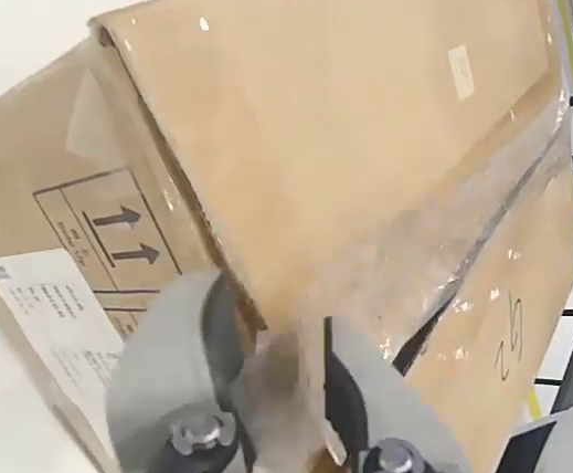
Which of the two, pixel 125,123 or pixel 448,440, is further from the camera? pixel 125,123
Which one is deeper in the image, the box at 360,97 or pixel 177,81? box at 360,97
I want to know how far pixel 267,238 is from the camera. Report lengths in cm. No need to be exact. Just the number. 14
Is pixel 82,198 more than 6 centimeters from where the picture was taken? Yep
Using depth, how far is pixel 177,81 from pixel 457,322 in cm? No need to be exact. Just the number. 15
